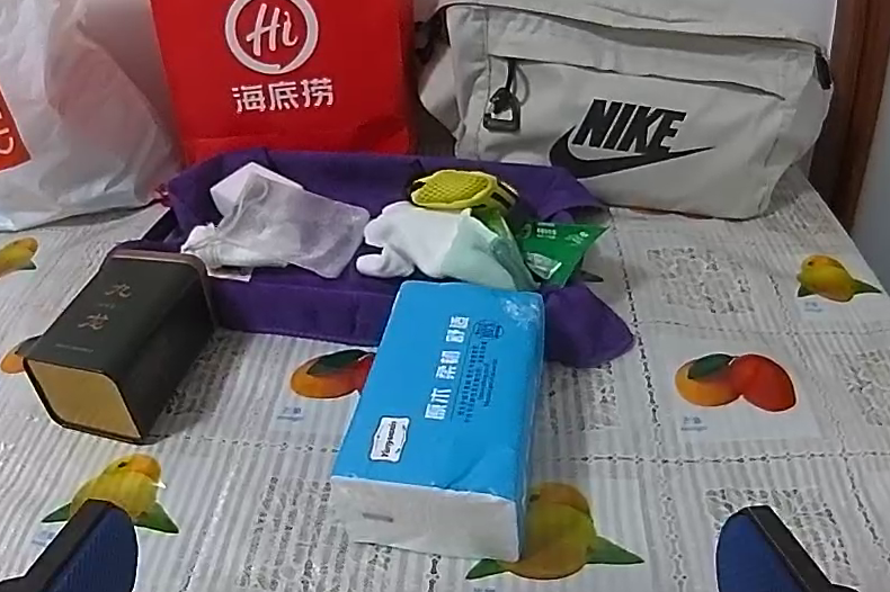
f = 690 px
(1) From the camera's view, compared with the green packet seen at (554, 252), is the purple cloth seen at (297, 303) right or left?
Solution: left
(2) In the wrist camera's frame, what's the left/right, up/down and forward/back translation from the purple cloth seen at (297, 303) to the blue tissue pack seen at (428, 471)? Measure in centimetres. Roughly is fine.
Solution: 9 centimeters right, then 8 centimeters down, then 15 centimeters back
(3) With the camera as the reference point, is the green packet farther or closer than the blue tissue pack?
Solution: farther
(4) In the camera image, is the blue tissue pack up or down from the green packet?
Solution: down
(5) Given a 16 centimeters finger opening, is the blue tissue pack too wide?
Solution: no
